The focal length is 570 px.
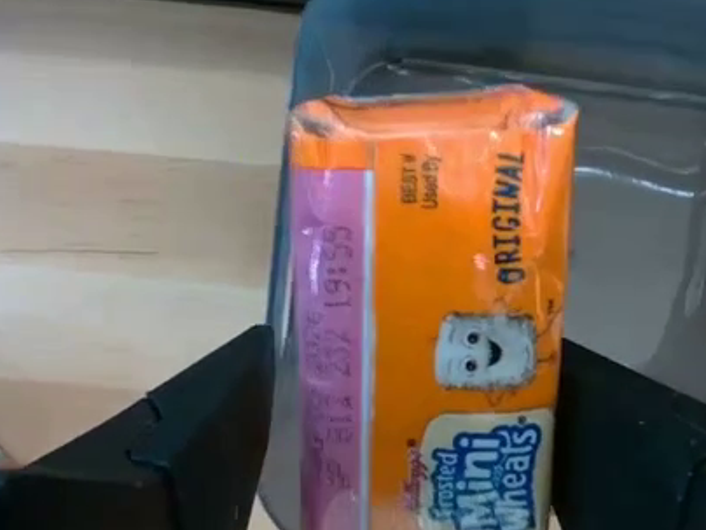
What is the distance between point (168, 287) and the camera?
0.211 m

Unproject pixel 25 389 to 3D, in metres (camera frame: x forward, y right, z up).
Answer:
(0.216, -0.125, -0.047)

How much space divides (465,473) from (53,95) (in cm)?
19.3

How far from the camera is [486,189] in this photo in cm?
7.6

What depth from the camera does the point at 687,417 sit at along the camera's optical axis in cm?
6.8

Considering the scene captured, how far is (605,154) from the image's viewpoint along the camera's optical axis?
20.6cm

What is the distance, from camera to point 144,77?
200 millimetres

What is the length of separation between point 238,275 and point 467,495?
0.477ft

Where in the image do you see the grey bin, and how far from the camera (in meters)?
(705, 51), 0.187 meters

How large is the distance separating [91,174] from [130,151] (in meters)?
0.016

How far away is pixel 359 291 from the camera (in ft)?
0.255

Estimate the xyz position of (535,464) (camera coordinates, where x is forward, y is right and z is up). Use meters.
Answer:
(0.081, 0.026, -0.028)

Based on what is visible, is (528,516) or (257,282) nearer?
(528,516)

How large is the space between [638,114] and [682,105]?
15 mm

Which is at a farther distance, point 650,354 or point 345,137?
point 650,354

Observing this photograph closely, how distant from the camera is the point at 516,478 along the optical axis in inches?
3.18

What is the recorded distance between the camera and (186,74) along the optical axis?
0.200 metres
